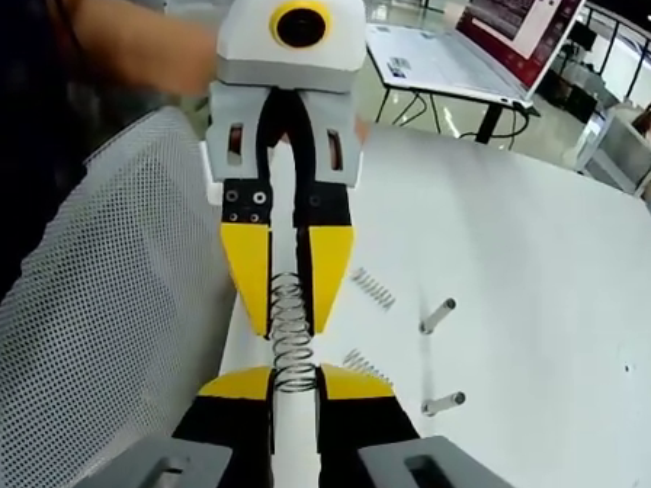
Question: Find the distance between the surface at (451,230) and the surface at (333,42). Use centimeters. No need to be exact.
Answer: 33

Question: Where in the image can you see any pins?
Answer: (438,315)

